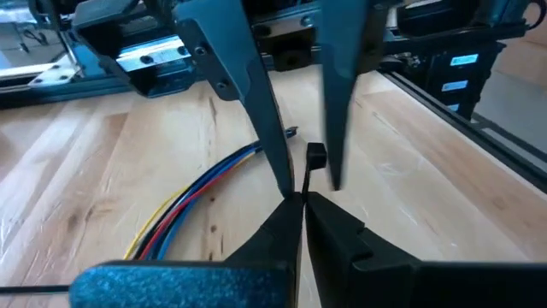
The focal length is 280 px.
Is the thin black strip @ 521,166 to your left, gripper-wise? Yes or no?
No
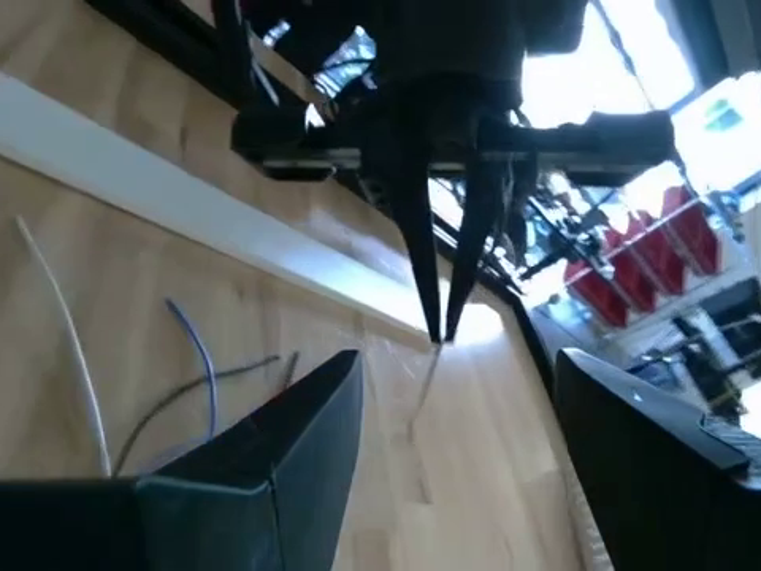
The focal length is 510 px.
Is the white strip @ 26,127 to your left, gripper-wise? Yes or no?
Yes
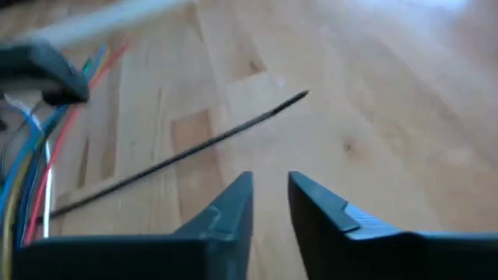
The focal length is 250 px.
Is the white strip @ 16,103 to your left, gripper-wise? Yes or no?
Yes
